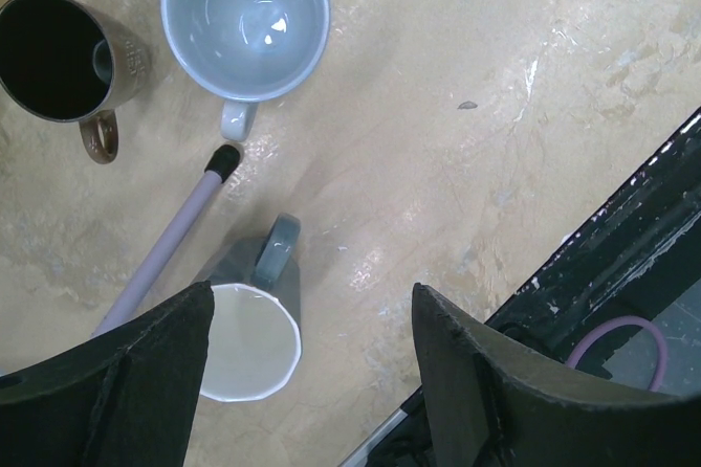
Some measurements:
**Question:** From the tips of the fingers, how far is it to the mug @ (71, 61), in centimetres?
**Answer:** Approximately 25.6cm.

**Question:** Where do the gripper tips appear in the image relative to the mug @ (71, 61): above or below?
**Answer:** Below.

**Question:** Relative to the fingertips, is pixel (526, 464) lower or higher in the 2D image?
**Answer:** Lower.

